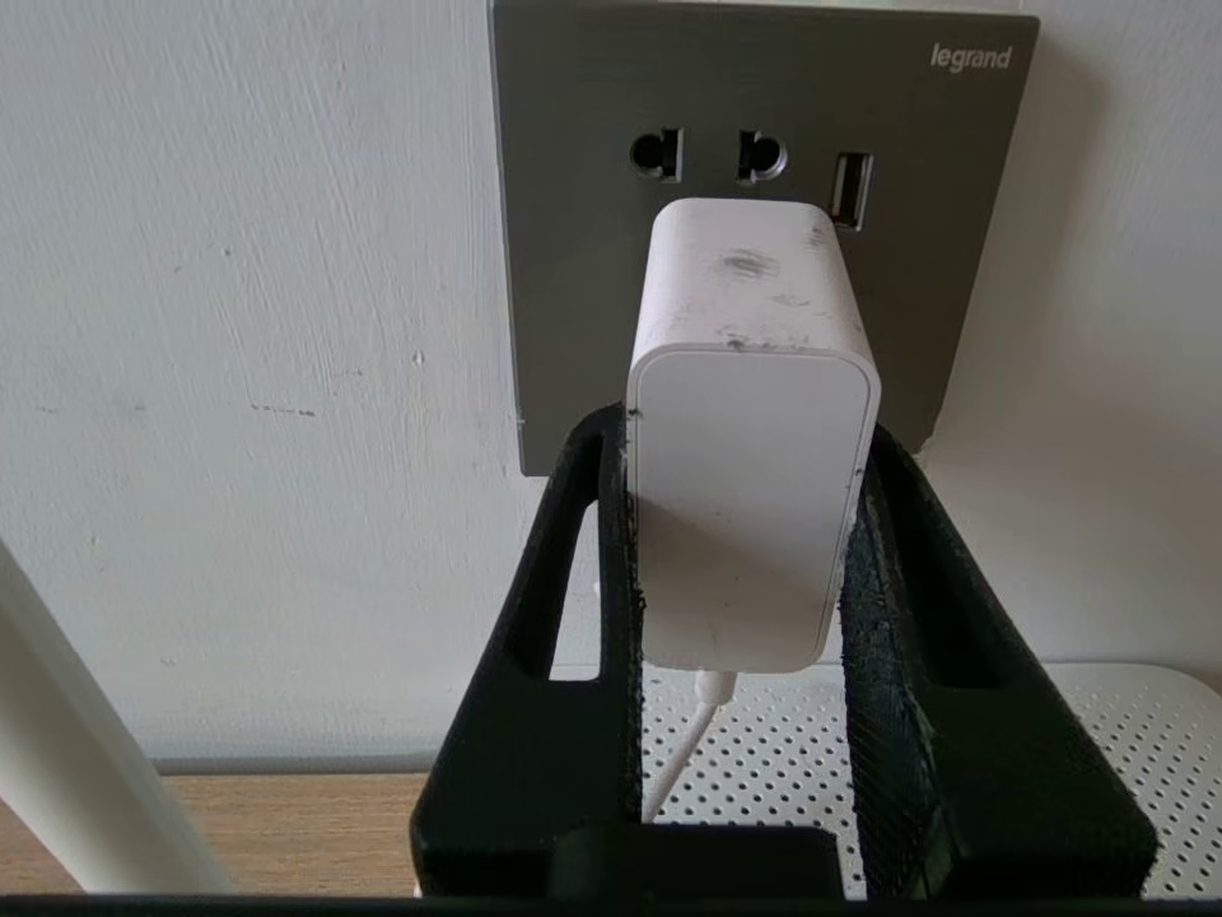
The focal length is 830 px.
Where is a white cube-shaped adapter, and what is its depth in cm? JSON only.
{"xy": [751, 396], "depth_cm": 10.1}
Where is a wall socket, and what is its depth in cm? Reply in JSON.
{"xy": [825, 106], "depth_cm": 13.8}
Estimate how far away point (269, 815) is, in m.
0.232
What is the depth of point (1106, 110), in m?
0.146
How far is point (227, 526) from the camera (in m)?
0.198
